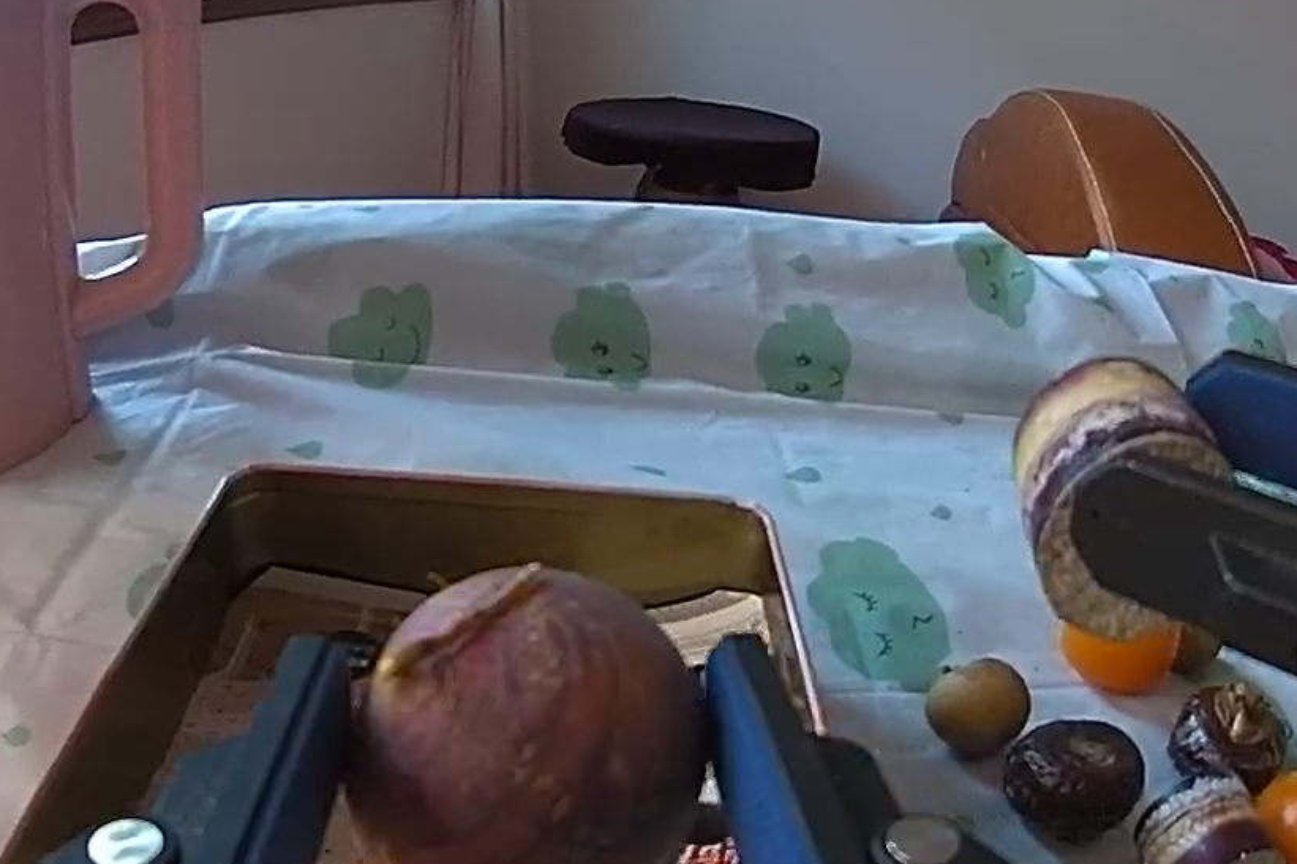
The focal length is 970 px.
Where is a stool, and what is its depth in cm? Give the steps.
Location: (692, 144)
Edge pixels: (560, 138), (817, 163)
Size in pixels = sqrt((817 - 560)**2 + (163 - 138)**2) = 258 px
True size ~ 57.6 cm
Depth = focal length * true size / size in pixels = 970 * 57.6 / 258 = 216.6 cm
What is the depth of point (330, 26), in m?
1.802
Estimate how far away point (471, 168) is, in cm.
239.0
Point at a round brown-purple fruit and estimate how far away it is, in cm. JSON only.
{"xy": [523, 757], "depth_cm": 9.9}
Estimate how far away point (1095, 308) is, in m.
0.432
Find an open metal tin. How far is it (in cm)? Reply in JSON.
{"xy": [144, 646], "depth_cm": 19.8}
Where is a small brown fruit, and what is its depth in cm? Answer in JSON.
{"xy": [977, 705], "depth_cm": 22.2}
